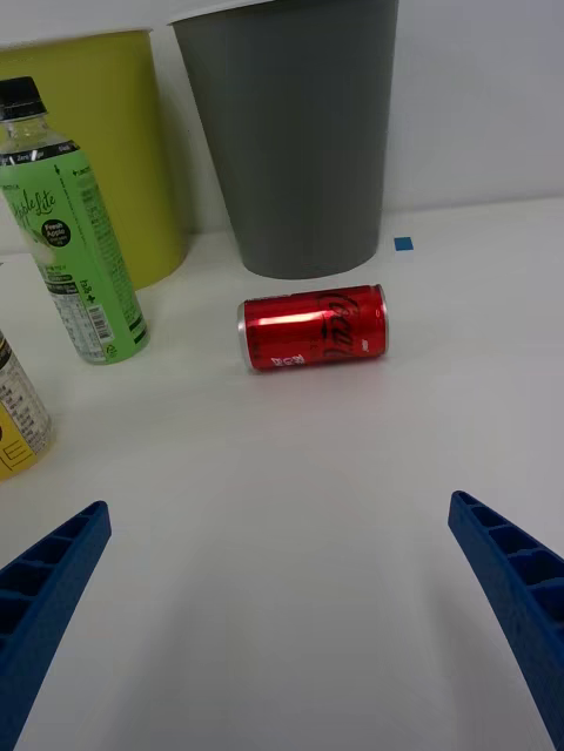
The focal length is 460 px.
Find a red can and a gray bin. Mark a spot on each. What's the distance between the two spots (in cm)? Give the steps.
Red can: pixel (313, 326), depth ~ 32.1 cm
Gray bin: pixel (293, 142), depth ~ 39.1 cm
Offset across the image ~ 16.6 cm
Depth offset = 39.1 - 32.1 = 7.0 cm
Total distance = sqrt(offset across the image**2 + depth offset**2) = sqrt(16.6**2 + 7.0**2) = 18.0 cm
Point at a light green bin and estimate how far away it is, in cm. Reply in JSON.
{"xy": [113, 154], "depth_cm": 42.3}
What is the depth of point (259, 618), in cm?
20.5
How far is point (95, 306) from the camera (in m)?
0.358
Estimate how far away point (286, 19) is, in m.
0.330
